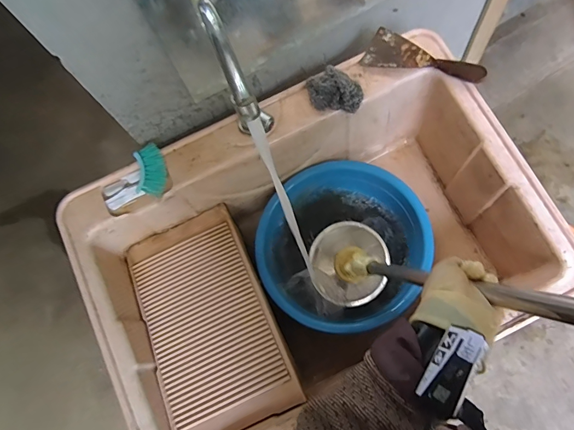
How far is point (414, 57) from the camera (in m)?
0.675
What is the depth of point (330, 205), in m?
0.748
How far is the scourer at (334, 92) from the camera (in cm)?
68.1
